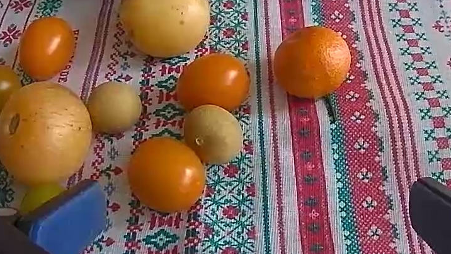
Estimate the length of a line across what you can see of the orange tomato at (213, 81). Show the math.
Physical span: about 3.5 cm
Edge pixels: (178, 81), (249, 82)
Span in the image = sqrt((249 - 178)^2 + (82 - 81)^2) = 71 px
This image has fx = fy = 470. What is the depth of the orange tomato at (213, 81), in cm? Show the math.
Depth = focal length * physical span / span in the image = 470 * 3.5 / 71 = 23.2 cm
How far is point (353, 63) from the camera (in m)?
0.254
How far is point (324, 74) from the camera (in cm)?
22.3
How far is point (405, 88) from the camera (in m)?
0.238
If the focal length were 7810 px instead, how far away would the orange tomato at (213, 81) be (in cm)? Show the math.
Depth = focal length * physical span / span in the image = 7810 * 3.5 / 71 = 385.0 cm
